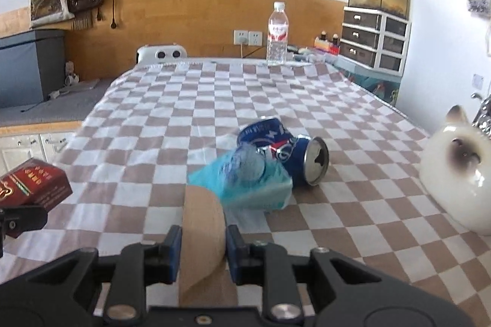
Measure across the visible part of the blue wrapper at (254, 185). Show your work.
Actual size ≈ 7.7 cm
Opposite edges: (215, 160), (285, 206)
Size in the image = sqrt((285 - 215)^2 + (206 - 160)^2) = 84 px
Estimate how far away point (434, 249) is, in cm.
20.5
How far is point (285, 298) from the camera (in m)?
0.062
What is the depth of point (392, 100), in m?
1.176
